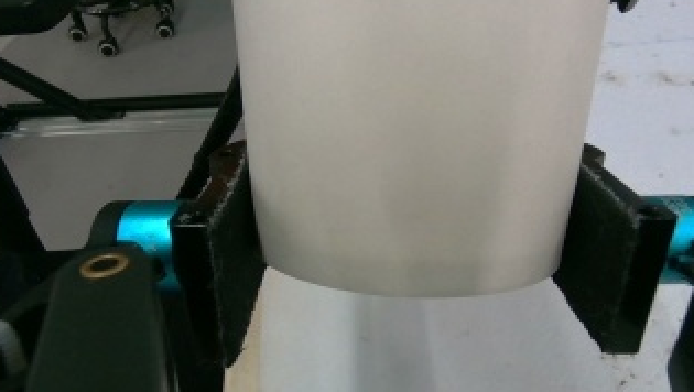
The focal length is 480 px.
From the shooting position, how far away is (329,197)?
0.256 ft

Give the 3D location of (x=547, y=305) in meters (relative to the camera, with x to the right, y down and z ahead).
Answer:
(0.090, 0.049, 0.211)

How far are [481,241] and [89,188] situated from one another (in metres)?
1.360

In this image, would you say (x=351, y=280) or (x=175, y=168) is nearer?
(x=351, y=280)

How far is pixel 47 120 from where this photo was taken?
147.3 cm

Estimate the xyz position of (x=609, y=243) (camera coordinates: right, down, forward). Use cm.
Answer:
(4.5, 0.8, 8.0)

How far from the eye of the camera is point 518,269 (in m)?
0.083

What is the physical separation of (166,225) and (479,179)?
53mm

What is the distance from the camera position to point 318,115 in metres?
0.074

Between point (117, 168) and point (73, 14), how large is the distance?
3.305 ft

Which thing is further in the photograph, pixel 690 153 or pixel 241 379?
pixel 690 153

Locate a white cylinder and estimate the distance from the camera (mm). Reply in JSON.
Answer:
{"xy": [415, 113], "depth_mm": 70}

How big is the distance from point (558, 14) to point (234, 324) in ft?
0.240

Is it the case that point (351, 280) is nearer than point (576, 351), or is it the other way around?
point (351, 280)

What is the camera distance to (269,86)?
7.8 centimetres

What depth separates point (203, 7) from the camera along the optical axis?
81.50 inches

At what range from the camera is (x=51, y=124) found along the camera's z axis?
1.461 metres

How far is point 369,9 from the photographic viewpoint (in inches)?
2.61
